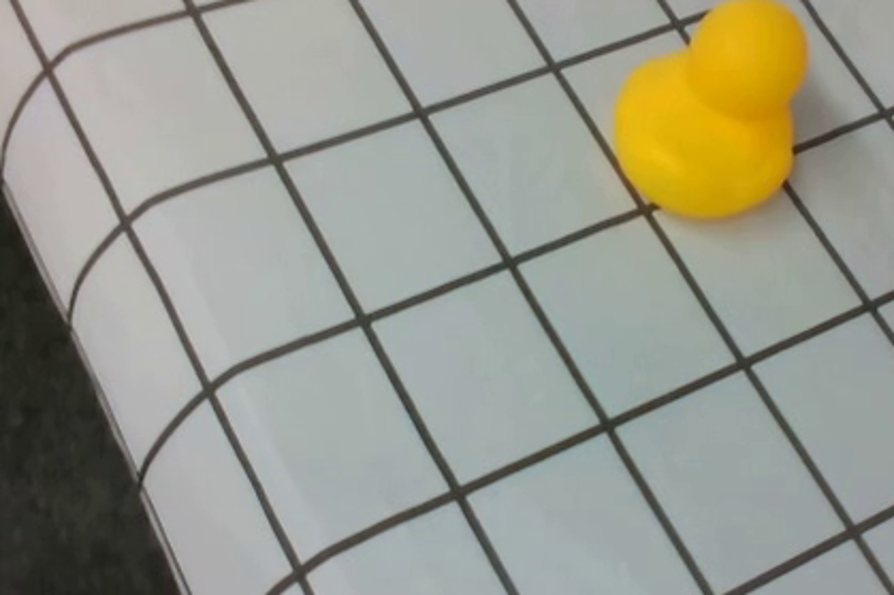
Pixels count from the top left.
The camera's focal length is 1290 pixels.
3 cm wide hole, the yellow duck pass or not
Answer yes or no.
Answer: No.
